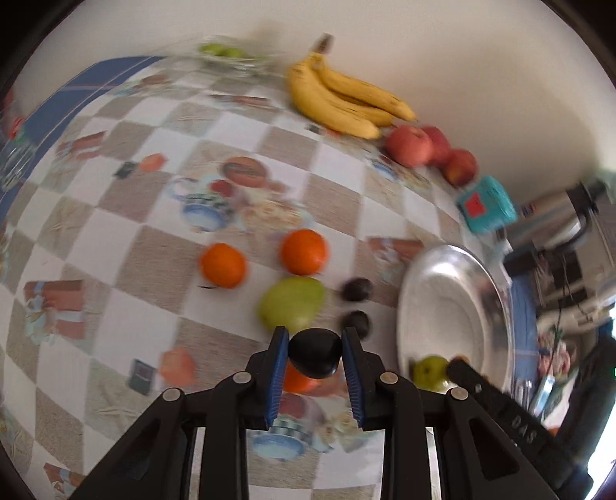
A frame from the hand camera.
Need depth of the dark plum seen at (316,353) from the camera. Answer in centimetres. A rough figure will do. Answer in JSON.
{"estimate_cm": 11}
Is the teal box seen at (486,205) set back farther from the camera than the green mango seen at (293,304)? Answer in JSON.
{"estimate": true}
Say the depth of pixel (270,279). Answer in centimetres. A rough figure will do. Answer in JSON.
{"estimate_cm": 19}
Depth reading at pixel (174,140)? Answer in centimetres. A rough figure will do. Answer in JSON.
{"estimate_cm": 20}
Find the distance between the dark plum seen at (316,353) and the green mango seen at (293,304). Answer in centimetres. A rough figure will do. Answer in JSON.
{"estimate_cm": 6}
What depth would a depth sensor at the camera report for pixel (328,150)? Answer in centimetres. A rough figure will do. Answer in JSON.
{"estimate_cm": 27}
